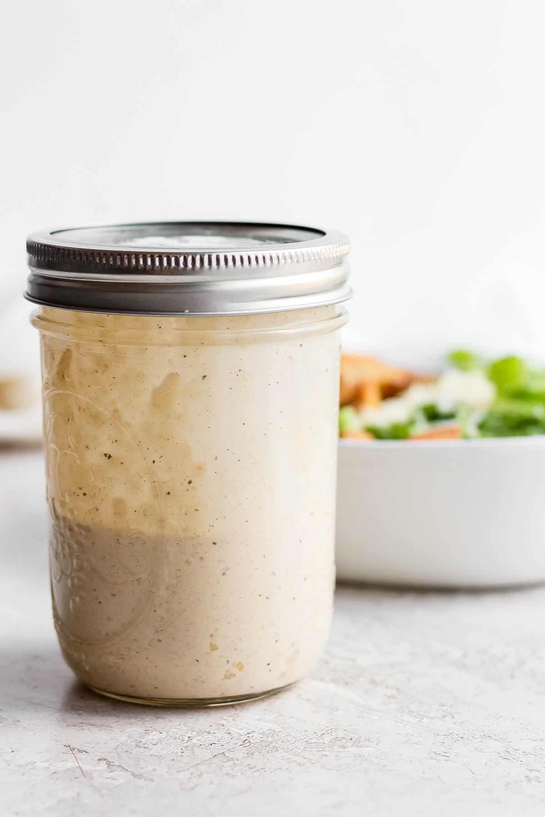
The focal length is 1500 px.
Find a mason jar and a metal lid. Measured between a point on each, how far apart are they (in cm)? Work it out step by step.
Mason jar: pixel (190, 451), depth ≈ 41.8 cm
Metal lid: pixel (187, 268), depth ≈ 40.3 cm
Offset in the image plane ≈ 5.0 cm
Depth offset = 41.8 - 40.3 = 1.5 cm
Straight-line distance = sqrt(offset in the image plane^2 + depth offset^2) = sqrt(5.0^2 + 1.5^2) = 5.2 cm
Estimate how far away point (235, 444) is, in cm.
42.1
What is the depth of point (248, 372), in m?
0.42
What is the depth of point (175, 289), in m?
0.40
